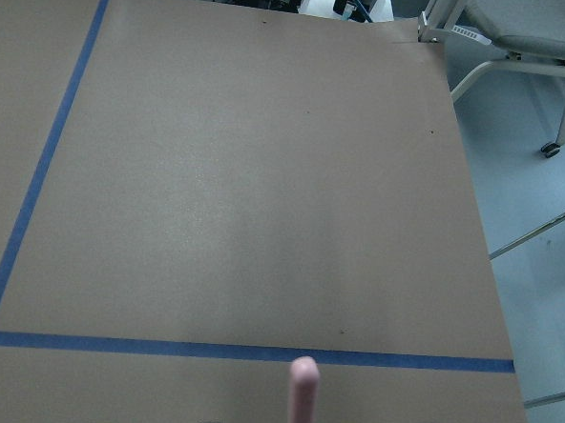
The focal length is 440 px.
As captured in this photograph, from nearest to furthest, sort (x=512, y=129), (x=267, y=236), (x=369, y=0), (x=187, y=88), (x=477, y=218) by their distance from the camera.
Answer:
(x=267, y=236) → (x=477, y=218) → (x=187, y=88) → (x=369, y=0) → (x=512, y=129)

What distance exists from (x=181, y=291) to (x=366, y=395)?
160 mm

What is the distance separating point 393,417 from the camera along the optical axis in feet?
1.056

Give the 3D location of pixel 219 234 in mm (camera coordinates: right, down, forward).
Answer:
(-54, 20, 374)

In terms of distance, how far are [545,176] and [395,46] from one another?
1.324 metres

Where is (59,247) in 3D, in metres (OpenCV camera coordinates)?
(-0.176, 0.028, 0.348)

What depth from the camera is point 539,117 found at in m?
1.730

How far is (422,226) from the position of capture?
1.339ft

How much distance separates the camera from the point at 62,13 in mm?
477

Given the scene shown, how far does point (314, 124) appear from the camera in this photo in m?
0.451

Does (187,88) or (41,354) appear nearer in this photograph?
(41,354)

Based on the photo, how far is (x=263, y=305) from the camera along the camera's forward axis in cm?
34.9

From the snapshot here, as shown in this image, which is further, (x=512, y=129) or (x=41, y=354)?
(x=512, y=129)

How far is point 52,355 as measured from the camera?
309mm

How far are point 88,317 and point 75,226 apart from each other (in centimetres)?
7.9

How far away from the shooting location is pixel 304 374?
0.425 ft

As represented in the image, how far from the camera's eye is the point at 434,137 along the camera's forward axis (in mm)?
466

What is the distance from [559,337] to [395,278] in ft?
3.901

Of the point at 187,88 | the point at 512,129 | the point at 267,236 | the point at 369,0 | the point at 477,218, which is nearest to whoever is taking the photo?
the point at 267,236

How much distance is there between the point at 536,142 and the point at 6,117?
1.754 m

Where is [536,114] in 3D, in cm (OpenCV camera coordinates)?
(100.5, -38.3, 173.7)

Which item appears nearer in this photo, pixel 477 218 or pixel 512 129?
pixel 477 218

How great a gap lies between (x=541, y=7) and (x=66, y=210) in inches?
59.18
